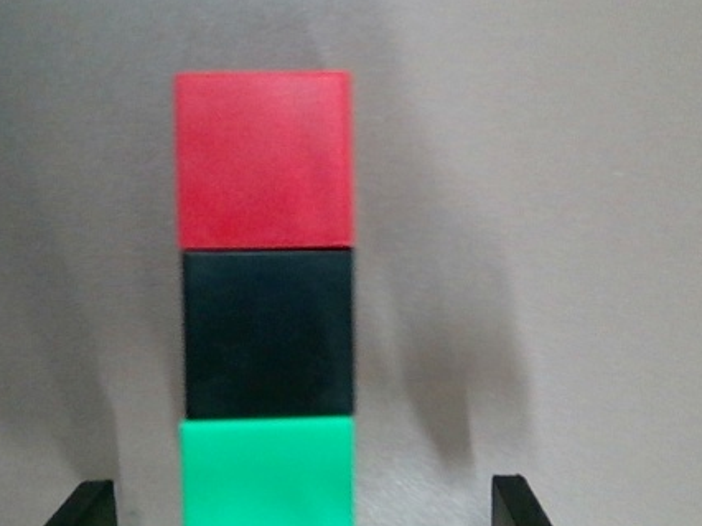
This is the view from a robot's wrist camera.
Straight-line distance, the red cube located at (266,157) to the green cube located at (269,503): 67 mm.
The distance between the lens and the green cube located at (269,503) is 125 mm.
Between the red cube located at (266,157) and the surface at (430,479), the one closer to the camera is the red cube located at (266,157).
The black cube located at (269,333) lies at roughly 124 mm from the camera.
The range from the camera to the surface at (234,45) is 159 mm.
